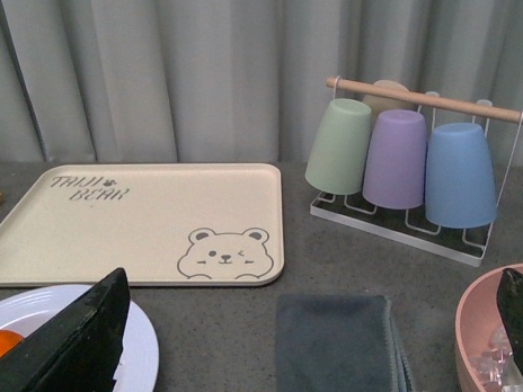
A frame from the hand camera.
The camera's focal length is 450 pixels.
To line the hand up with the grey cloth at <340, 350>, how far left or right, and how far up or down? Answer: Along its own axes, the gripper should go toward the grey cloth at <340, 350> by 6.2 cm to the right and 28.9 cm down.
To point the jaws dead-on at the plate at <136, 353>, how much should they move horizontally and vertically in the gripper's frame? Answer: Lining up the fingers on the plate at <136, 353> means moving them 12.6 cm to the left and 26.8 cm down.
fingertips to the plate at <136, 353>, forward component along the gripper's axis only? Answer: Along where the gripper points, the separation between its tips and the plate at <136, 353> is 19.4 cm.
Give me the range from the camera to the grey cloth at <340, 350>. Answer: In camera coordinates, the grey cloth at <340, 350> has a depth of 43.0 cm.
